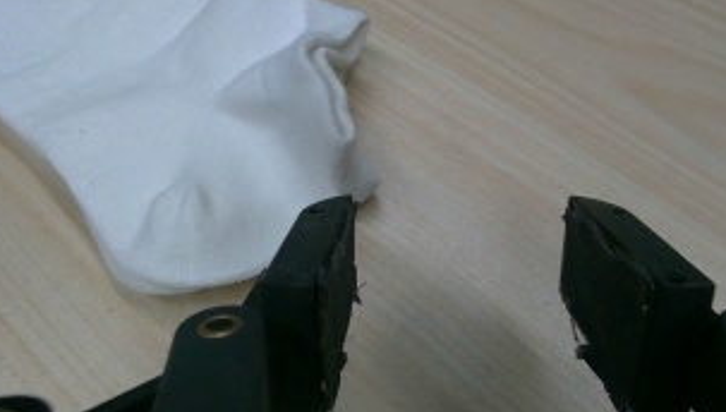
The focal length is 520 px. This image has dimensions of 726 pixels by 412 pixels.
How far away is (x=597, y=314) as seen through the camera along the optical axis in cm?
7.7

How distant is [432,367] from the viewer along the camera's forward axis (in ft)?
0.39

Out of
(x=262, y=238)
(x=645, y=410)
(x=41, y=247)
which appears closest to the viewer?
(x=645, y=410)

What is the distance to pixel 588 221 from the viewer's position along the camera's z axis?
82 mm

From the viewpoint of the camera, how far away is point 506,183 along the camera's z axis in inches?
5.59

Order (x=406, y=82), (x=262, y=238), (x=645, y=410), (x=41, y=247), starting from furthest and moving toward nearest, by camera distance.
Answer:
(x=406, y=82) > (x=41, y=247) > (x=262, y=238) > (x=645, y=410)

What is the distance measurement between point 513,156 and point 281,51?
70 millimetres

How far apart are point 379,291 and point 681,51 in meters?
0.13

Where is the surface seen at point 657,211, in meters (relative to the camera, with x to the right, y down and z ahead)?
(0.081, 0.002, 0.135)

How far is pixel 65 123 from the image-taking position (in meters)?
0.15

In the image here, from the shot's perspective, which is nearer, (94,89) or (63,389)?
(63,389)

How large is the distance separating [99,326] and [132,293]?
0.033 feet

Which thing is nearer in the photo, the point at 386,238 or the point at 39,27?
the point at 386,238

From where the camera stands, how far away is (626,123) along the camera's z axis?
0.494ft

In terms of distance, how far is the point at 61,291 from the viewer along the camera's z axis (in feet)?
0.44

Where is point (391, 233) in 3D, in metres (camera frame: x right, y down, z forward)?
(0.008, 0.007, 0.136)

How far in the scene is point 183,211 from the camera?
0.13 m

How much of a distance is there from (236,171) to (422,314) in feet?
0.19

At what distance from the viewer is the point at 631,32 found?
17.0cm

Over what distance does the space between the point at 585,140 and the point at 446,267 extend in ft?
0.20

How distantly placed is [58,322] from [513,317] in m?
0.11

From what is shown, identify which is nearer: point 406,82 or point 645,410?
point 645,410

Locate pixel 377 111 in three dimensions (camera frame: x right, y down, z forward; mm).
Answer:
(5, -28, 157)
